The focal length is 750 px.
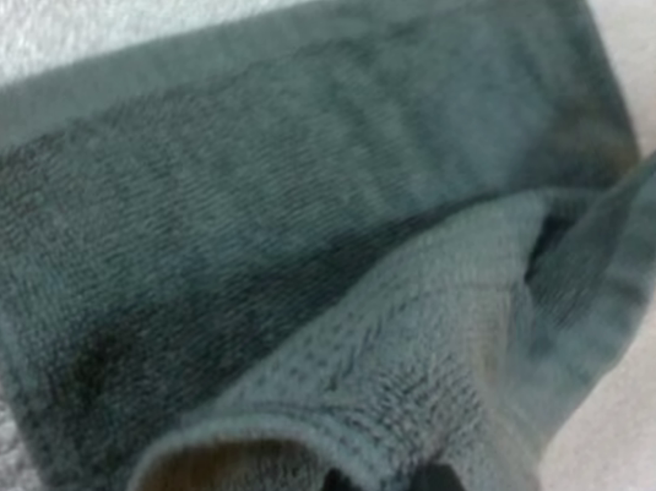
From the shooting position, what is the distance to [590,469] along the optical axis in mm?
266

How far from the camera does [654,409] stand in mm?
299

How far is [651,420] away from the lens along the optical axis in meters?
0.297

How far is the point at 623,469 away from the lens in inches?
10.97
